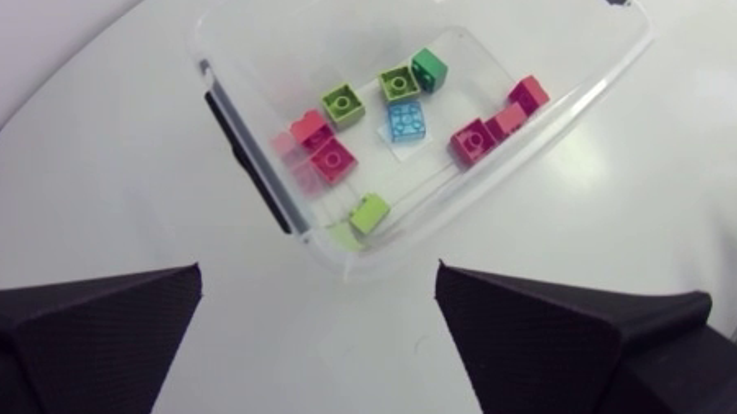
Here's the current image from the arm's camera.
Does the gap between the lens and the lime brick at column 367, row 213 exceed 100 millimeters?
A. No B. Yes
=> B. Yes
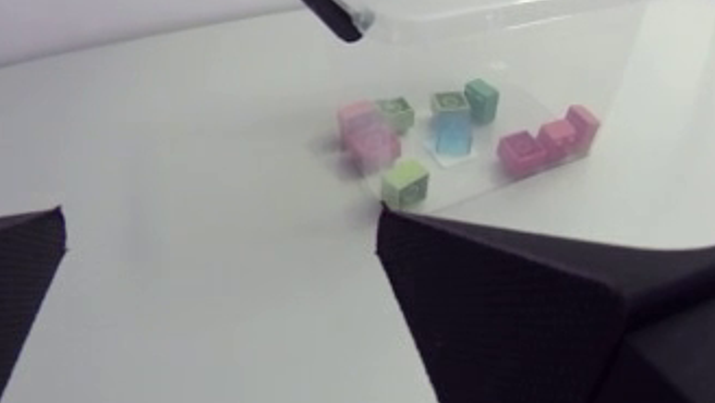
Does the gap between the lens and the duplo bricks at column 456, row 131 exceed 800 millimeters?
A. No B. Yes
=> A. No
